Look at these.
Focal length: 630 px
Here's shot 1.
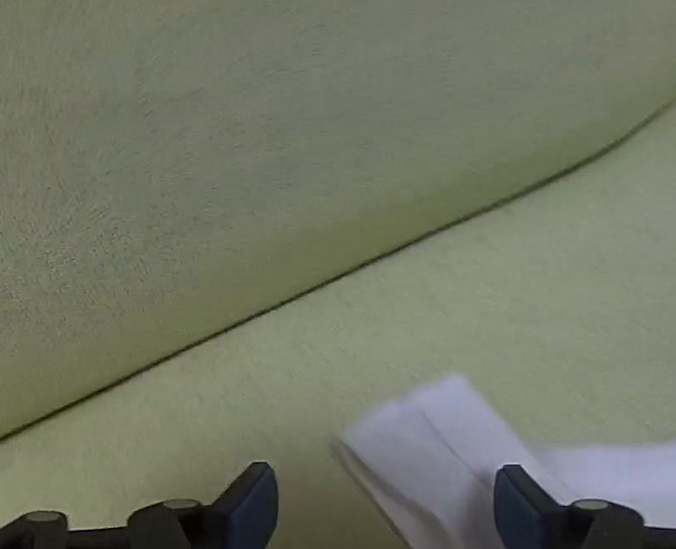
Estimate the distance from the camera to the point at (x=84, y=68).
About 5.7 inches.
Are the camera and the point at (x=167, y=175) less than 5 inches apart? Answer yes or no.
no
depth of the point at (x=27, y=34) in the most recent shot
Its depth is about 5.2 inches.
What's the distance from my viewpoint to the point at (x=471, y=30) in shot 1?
About 7.8 inches.
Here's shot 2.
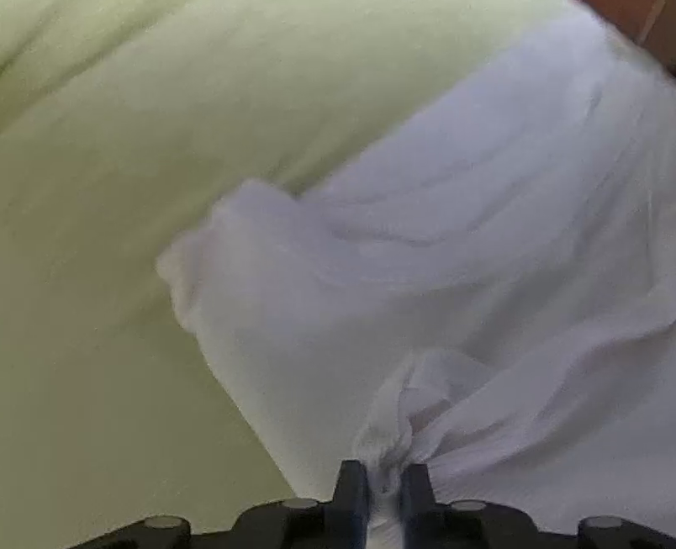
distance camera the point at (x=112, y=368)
It's 9.1 inches away.
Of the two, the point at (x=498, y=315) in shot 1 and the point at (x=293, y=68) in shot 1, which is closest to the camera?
Going with the point at (x=293, y=68) in shot 1.
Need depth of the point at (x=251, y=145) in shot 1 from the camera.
The depth is 7.4 inches.
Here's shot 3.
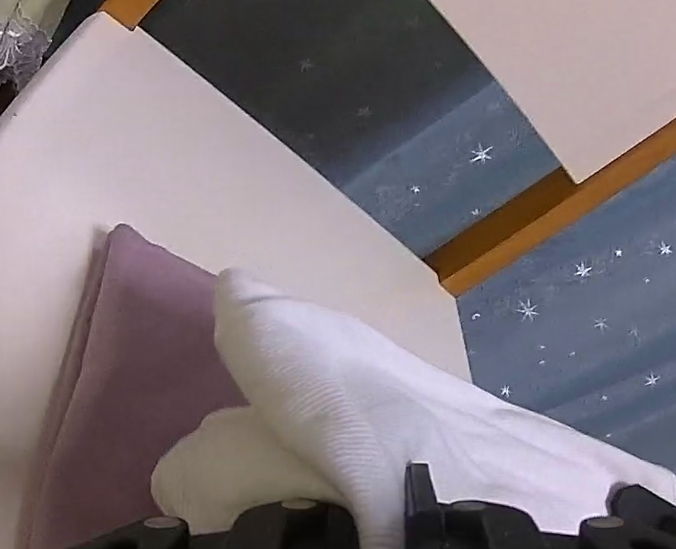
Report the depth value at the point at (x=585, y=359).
That's 39.2 inches.
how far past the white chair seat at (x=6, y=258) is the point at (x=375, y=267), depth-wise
9.3 inches, approximately.
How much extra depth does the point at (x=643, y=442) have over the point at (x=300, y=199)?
28.3 inches more distance.
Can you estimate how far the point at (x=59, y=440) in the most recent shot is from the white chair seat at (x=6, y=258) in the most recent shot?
Just about 3.2 inches.
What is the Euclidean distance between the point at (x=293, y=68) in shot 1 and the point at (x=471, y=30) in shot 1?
About 2.6 inches.
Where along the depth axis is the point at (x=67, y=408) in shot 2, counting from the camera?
About 8.8 inches from the camera.
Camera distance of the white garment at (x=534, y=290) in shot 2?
Its depth is about 8.9 inches.
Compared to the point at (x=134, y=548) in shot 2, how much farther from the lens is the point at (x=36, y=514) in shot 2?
My estimate is 4.9 inches.
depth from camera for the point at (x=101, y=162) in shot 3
12.3 inches.
